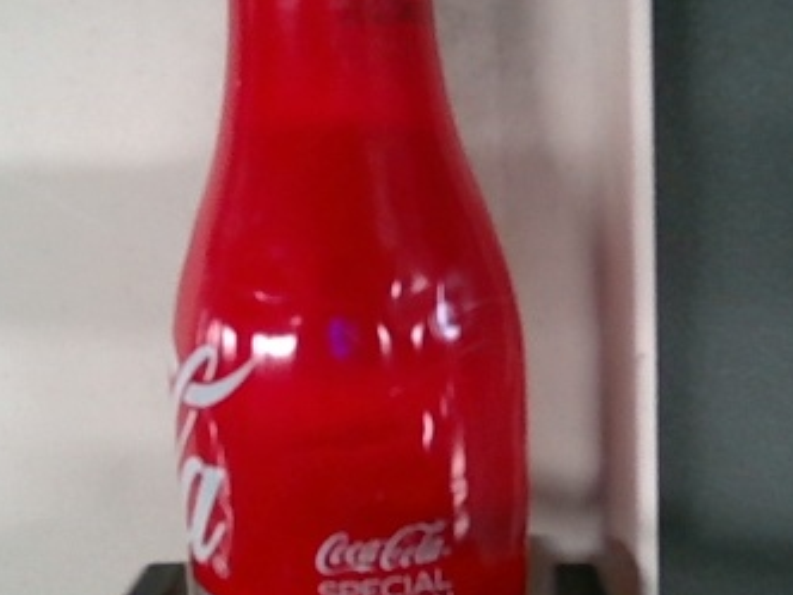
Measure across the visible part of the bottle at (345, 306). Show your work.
Real size ≈ 4.7 cm
Opposite edges: (175, 311), (514, 303)
Apparent size = √((514 - 175)² + (311 - 303)²) = 339 px
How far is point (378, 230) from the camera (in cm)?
11.7
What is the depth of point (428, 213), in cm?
11.9
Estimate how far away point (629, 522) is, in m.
0.167
